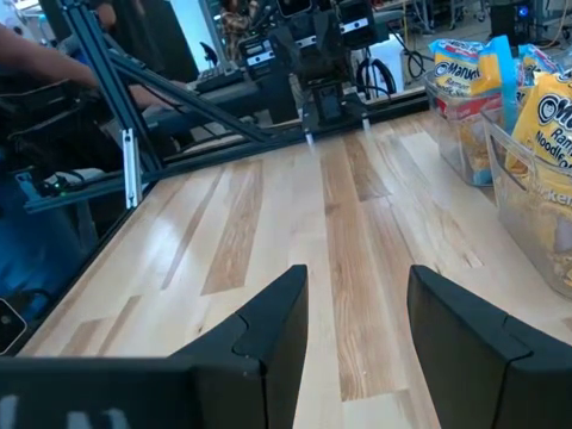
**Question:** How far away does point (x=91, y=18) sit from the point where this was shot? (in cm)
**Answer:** Roughly 66.4 centimeters

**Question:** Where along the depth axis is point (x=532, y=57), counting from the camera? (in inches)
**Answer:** Roughly 14.9 inches

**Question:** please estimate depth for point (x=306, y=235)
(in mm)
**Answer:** Roughly 400 millimeters

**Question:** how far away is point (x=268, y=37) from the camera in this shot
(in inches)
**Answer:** Roughly 20.9 inches

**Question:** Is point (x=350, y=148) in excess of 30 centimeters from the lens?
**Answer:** Yes

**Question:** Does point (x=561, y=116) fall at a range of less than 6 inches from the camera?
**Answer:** No

